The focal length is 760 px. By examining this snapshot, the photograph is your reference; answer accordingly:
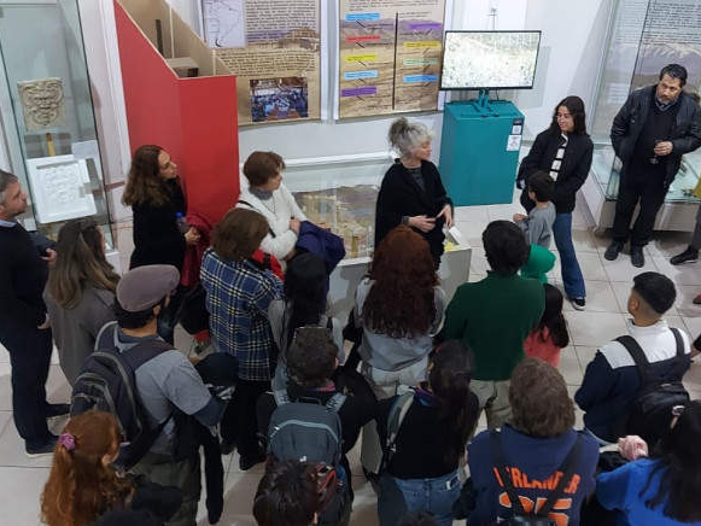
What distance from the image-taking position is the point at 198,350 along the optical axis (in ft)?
15.9

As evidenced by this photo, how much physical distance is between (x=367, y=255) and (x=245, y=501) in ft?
5.63

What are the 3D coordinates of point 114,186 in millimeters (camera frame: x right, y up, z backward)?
(-1962, 639, -6469)

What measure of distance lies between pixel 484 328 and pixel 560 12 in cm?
467

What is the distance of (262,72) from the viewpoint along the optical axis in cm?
644

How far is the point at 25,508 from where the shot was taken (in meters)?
3.80

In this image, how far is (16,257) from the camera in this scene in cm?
348

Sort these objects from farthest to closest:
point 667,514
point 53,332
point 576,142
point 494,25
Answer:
point 494,25 > point 576,142 > point 53,332 > point 667,514

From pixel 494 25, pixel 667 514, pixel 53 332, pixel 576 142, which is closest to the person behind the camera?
pixel 667 514

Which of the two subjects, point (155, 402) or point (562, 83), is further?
point (562, 83)

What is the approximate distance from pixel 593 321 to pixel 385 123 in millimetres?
2826

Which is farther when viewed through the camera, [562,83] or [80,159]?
[562,83]

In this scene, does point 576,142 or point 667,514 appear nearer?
point 667,514

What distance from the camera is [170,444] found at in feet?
9.51

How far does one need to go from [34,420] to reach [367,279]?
1.95 m

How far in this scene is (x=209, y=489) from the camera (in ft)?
11.0

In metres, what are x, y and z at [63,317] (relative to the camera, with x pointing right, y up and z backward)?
(-1.26, -0.24, -3.44)

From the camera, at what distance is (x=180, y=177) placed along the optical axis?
437cm

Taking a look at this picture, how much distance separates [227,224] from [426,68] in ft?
13.3

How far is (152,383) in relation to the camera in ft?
8.92

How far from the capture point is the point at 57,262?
10.8ft

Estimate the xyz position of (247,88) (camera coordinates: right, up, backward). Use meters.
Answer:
(-0.86, 1.47, -6.45)

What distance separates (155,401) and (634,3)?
18.6 feet
